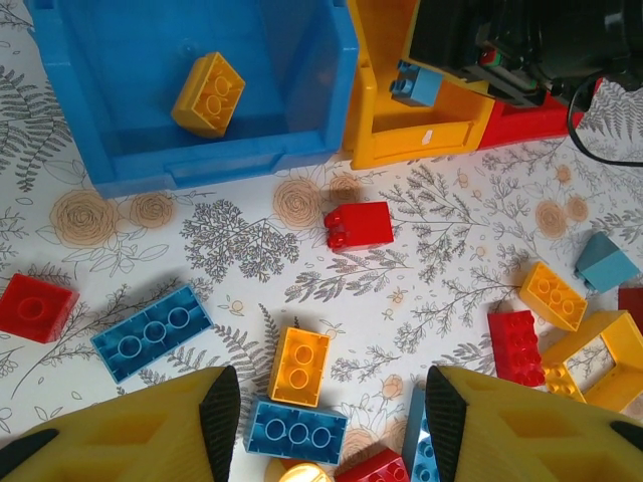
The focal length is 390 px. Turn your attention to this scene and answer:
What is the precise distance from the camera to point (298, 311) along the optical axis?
0.293 metres

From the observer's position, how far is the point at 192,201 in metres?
0.282

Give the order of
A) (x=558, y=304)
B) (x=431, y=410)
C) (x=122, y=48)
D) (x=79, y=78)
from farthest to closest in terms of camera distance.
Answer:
(x=558, y=304)
(x=122, y=48)
(x=79, y=78)
(x=431, y=410)

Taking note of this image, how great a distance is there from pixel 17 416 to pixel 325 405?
191 millimetres

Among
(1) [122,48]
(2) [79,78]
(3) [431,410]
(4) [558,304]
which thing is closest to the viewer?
(3) [431,410]

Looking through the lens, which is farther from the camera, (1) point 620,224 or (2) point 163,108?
(1) point 620,224

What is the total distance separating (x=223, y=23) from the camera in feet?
1.016

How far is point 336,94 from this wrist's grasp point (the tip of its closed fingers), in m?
0.182

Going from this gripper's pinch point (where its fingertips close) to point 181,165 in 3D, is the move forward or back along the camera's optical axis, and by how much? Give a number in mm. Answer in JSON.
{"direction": "forward", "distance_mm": 136}

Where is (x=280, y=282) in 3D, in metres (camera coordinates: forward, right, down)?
(0.292, -0.033, 0.031)

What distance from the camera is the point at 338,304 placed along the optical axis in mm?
303

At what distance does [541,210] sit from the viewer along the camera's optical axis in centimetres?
38.7

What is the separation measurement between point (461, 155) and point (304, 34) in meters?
0.192

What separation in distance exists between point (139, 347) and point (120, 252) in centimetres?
6.7

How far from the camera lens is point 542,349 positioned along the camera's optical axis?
35.7cm

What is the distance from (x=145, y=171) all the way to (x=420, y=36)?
0.177 meters

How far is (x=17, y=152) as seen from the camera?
0.827ft

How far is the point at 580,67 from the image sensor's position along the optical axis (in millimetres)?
181

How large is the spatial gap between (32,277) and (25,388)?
69mm

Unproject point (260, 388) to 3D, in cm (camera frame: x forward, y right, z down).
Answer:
(27.5, -4.5, 10.3)

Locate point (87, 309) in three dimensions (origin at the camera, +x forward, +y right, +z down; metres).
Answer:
(0.249, -0.152, 0.044)

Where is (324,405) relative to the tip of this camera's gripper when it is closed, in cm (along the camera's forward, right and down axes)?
(19.3, -0.2, 8.6)

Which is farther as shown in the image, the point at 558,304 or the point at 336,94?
the point at 558,304

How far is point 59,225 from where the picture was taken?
9.94 inches

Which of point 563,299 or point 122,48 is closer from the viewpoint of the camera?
point 122,48

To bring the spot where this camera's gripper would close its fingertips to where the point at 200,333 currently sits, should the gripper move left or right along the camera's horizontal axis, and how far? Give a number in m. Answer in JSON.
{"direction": "left", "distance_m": 0.080}

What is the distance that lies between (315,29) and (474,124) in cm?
15.6
